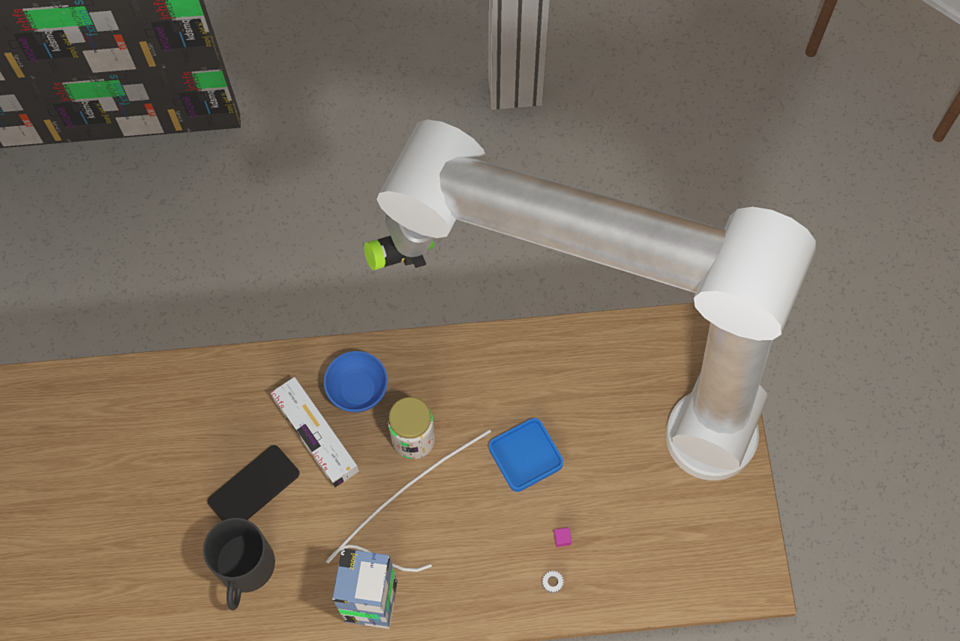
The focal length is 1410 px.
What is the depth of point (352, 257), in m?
3.36
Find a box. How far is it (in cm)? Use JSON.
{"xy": [365, 588], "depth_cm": 197.0}
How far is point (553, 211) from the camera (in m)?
1.78
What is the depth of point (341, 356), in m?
2.26
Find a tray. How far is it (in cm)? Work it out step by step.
Location: (526, 455)
Opposite edges: (499, 468), (552, 440)
Size in pixels = sqrt((552 - 499)^2 + (468 - 440)^2) = 60 px
True size: about 9.5 cm
Depth = focal length * true size / size in pixels = 1410 * 9.5 / 60 = 223.2 cm
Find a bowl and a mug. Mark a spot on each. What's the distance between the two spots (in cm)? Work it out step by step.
Bowl: at (355, 381), depth: about 228.6 cm
Mug: at (238, 558), depth: about 218.2 cm
Gap in the image plane: about 31.9 cm
Depth gap = 228.6 - 218.2 = 10.4 cm
Distance = sqrt(gap in the image plane^2 + depth gap^2) = sqrt(31.9^2 + 10.4^2) = 33.6 cm
